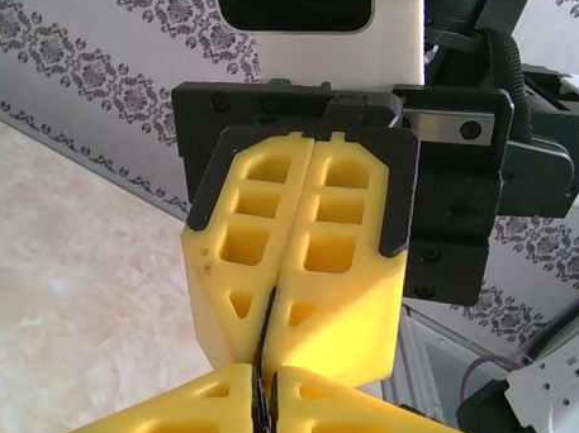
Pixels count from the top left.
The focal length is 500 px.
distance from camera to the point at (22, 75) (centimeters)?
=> 63.0 cm
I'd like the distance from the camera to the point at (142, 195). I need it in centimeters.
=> 67.3 cm
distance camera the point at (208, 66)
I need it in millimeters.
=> 617 mm
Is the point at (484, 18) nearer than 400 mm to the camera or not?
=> yes
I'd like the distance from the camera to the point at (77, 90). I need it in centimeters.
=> 63.9 cm
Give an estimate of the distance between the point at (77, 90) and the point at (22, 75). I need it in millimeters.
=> 75 mm
